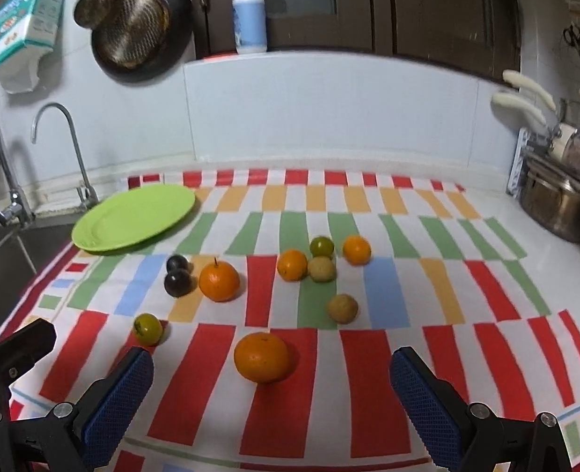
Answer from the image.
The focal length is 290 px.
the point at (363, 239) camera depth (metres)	0.32
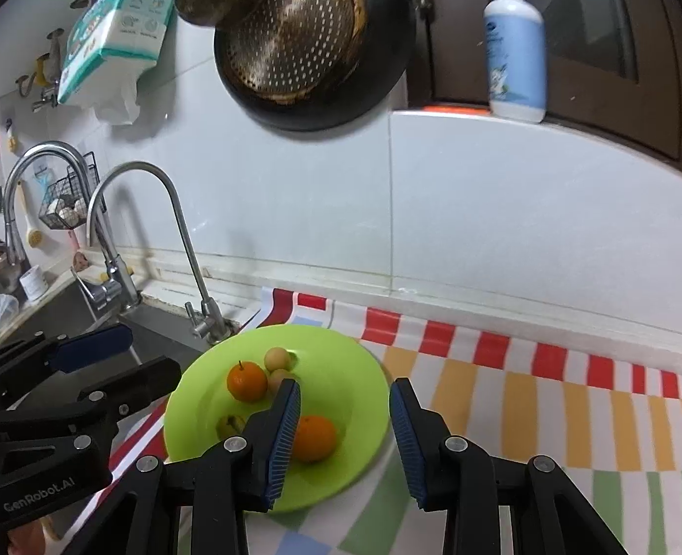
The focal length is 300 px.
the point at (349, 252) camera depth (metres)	0.36
